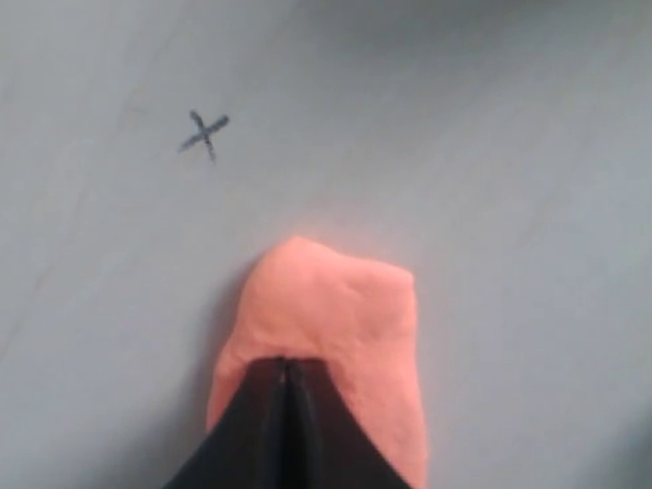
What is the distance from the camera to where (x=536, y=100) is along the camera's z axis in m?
0.113

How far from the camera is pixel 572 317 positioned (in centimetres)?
12.7

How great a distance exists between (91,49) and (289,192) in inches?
1.52

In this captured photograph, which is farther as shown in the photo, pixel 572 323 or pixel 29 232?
pixel 572 323

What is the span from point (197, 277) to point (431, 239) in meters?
0.042

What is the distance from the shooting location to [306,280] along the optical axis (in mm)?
111

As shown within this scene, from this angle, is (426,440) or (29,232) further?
(426,440)

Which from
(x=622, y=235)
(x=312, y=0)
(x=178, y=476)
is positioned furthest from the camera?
(x=622, y=235)

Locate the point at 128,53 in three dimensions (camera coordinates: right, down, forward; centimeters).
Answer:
(-3.1, -3.0, 10.1)

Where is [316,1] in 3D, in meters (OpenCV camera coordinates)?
(-0.002, -0.038, 0.103)

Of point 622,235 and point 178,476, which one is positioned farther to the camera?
point 622,235

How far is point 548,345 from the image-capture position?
0.128 metres

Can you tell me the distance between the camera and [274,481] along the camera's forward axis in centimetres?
8.0

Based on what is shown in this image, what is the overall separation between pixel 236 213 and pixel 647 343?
8.3 centimetres

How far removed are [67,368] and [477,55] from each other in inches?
3.49

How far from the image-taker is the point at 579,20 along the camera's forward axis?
0.110 metres

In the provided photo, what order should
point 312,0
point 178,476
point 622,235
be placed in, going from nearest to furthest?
point 178,476, point 312,0, point 622,235

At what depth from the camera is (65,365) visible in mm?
115

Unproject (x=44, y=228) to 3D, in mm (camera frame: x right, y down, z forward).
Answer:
(-47, -3, 107)

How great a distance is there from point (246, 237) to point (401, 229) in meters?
0.027

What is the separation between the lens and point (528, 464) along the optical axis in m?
0.136

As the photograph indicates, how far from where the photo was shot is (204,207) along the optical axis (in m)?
0.110

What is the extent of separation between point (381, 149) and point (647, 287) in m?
0.058
